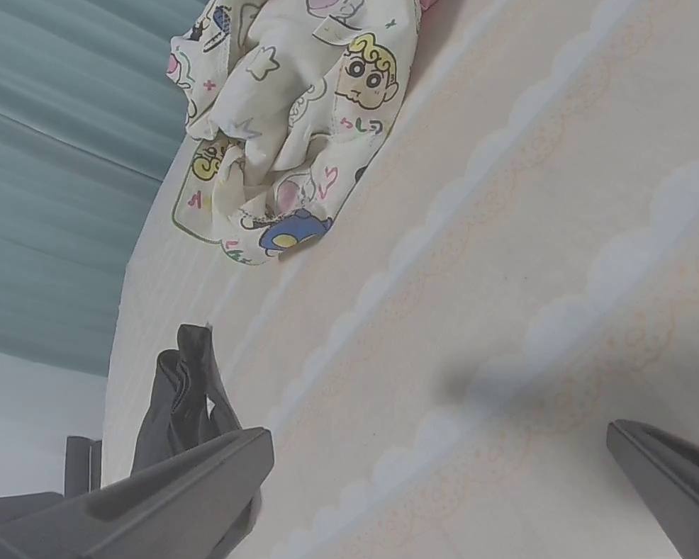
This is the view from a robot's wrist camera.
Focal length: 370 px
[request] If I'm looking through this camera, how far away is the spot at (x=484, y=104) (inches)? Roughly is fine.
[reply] 6in
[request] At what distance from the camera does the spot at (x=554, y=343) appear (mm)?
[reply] 103mm
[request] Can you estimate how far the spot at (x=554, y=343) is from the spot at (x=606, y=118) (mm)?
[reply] 83mm
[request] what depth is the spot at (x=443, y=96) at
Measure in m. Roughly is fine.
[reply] 0.18m
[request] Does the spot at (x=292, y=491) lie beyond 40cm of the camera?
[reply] No
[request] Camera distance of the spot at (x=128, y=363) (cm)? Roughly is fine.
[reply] 80cm
